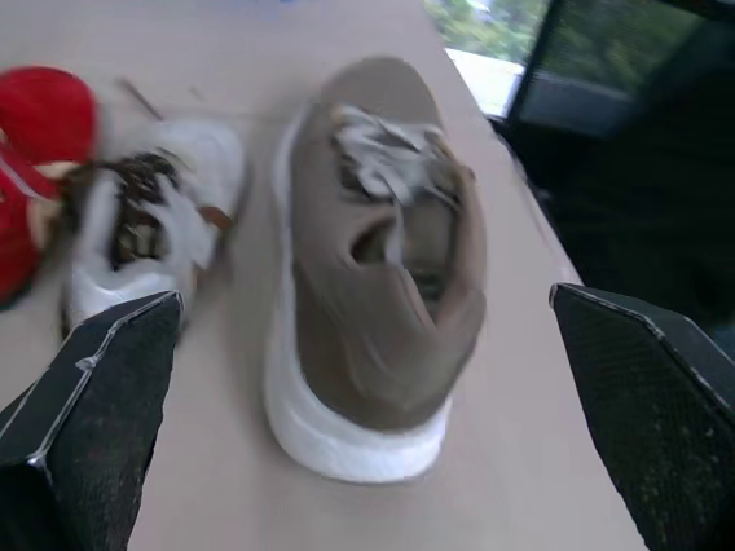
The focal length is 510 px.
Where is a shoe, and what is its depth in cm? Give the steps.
Pixel: (344, 193)
Endpoints: (282, 265), (485, 276)
Span in the image = sqrt((485 - 282)**2 + (276 - 265)**2) = 203 px
Actual span ~ 8.5 cm
Depth = focal length * actual span / span in the image = 510 * 8.5 / 203 = 21.4 cm
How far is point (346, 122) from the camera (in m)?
0.240
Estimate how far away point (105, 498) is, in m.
0.067
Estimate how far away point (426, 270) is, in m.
0.189
